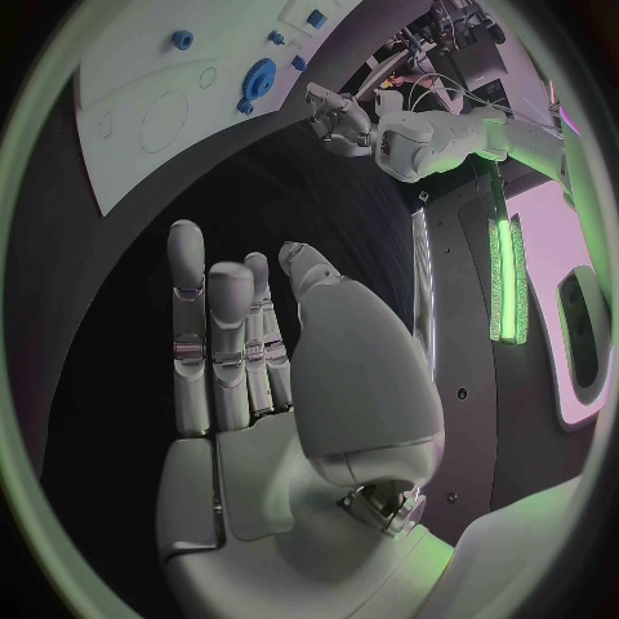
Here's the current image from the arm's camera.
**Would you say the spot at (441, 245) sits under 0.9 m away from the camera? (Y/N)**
N

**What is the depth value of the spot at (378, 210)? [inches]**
The camera is 61.9 in from the spot at (378, 210).

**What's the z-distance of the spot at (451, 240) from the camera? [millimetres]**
It's about 1740 mm away.

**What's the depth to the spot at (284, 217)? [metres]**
The camera is 0.774 m from the spot at (284, 217).

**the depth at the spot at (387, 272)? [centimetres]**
Somewhere near 136.4 cm.

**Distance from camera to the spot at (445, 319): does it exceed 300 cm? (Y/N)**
N

